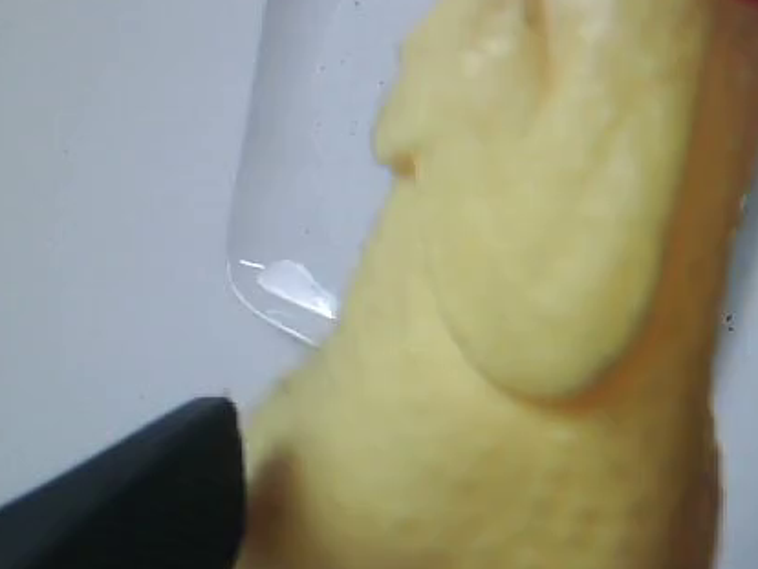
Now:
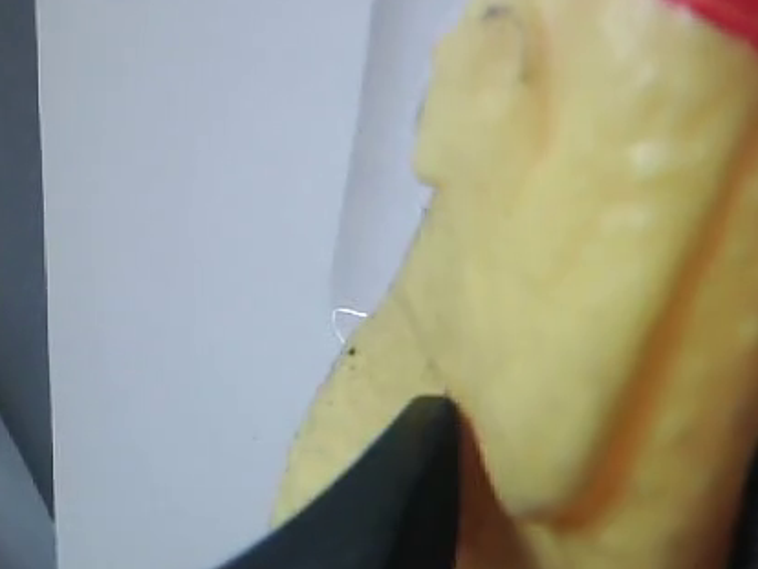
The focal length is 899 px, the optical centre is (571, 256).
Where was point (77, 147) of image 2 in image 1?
out of view
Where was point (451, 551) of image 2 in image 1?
on the gripper
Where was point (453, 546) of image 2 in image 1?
on the gripper
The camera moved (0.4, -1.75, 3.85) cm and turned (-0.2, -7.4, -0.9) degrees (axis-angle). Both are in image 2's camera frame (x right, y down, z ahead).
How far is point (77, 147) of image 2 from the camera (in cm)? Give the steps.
In image 1: out of view, so can't triangulate
Depth by eye: about 52.1 cm
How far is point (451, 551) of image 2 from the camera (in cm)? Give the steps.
In image 1: it moves with the camera, so can't triangulate
Depth by eye: about 11.2 cm
